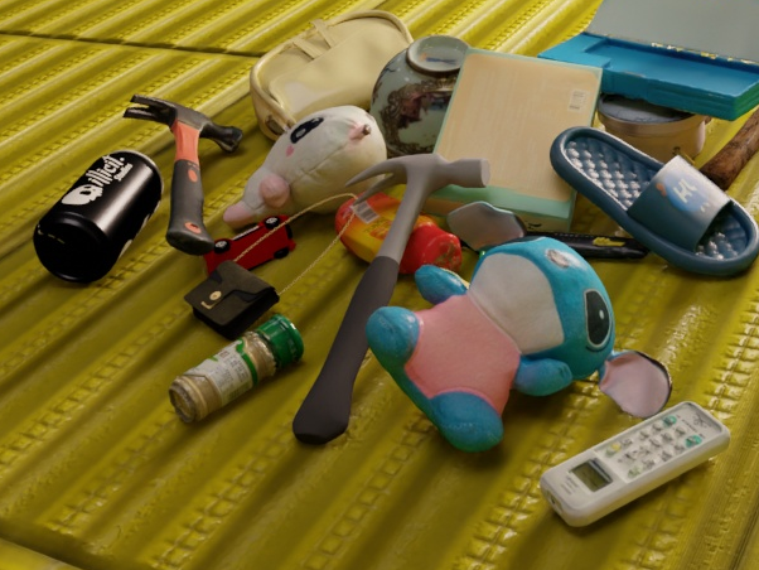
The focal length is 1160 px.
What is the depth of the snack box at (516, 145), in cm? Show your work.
Edges: (555, 61), (527, 225)
True size ≈ 16.3 cm
Size in the image = √((555 − 527)² + (225 − 61)²) = 166 px
Depth = focal length × true size ÷ size in the image = 1160 × 16.3 ÷ 166 = 113.9 cm
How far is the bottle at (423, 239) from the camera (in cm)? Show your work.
Edges: (335, 214), (462, 258)
True size ≈ 12.4 cm
Size in the image = √((462 − 335)² + (258 − 214)²) = 134 px
Depth = focal length × true size ÷ size in the image = 1160 × 12.4 ÷ 134 = 107.3 cm
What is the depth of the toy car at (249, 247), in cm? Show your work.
Edges: (205, 265), (291, 231)
True size ≈ 8.8 cm
Size in the image = √((291 − 205)² + (265 − 231)²) = 92 px
Depth = focal length × true size ÷ size in the image = 1160 × 8.8 ÷ 92 = 111.0 cm
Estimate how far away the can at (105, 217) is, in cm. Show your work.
Edges: (151, 160), (48, 272)
True size ≈ 15.2 cm
Size in the image = √((151 − 48)² + (272 − 160)²) = 152 px
Depth = focal length × true size ÷ size in the image = 1160 × 15.2 ÷ 152 = 116.0 cm
